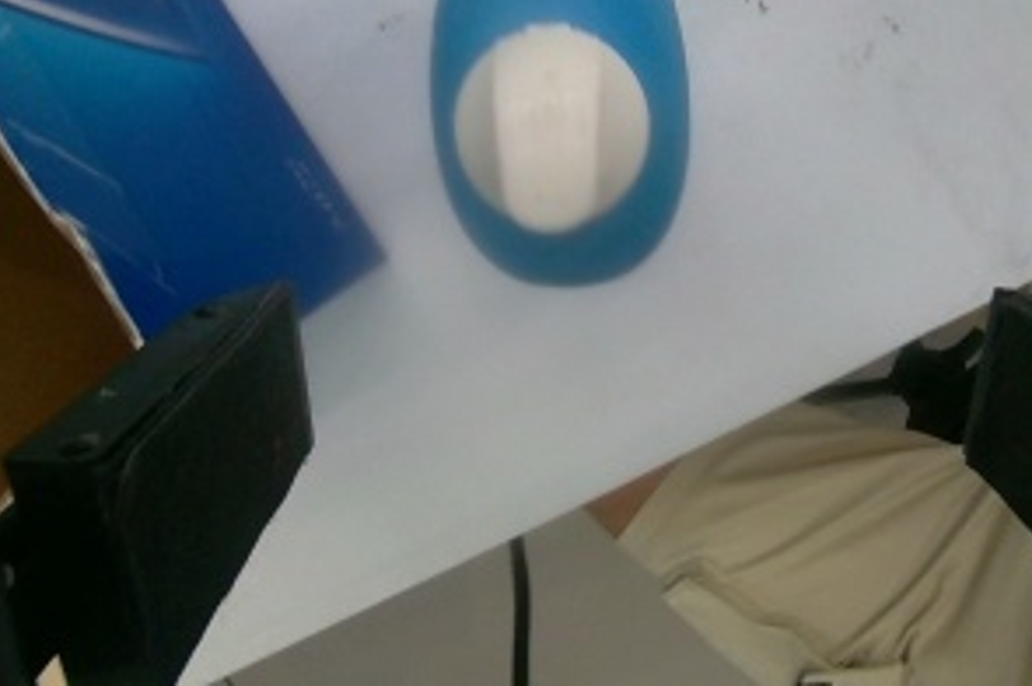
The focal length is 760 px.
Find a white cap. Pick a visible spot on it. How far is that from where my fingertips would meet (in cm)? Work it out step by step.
Where the fingertips would meet: at (624, 317), depth ≈ 11.4 cm
White cap: at (550, 103), depth ≈ 12.1 cm
Forward = object depth - fingertip depth = 12.1 - 11.4 = 0.7 cm
Right of the fingertips ≈ -1.1 cm
Down from the fingertips ≈ -3.4 cm
Total distance = √(forward² + right² + down²) = √(0.7² + (-1.1)² + (-3.4)²) = 3.6 cm
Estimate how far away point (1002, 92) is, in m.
0.305
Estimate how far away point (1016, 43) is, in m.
0.301
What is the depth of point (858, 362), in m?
0.331
